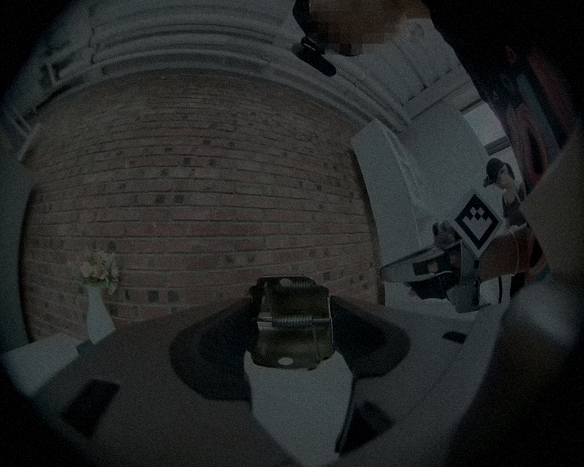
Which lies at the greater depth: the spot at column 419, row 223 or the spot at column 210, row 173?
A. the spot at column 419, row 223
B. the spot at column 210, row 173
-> A.
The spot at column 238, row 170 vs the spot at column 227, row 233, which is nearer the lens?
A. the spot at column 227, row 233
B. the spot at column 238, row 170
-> A.
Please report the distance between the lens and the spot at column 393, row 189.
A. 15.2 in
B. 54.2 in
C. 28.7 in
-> C.
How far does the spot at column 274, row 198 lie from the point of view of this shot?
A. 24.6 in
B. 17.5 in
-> A.
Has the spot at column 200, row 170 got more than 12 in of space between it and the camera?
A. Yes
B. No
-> A.
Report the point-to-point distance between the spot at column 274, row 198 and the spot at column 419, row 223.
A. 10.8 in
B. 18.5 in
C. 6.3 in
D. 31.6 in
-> D.
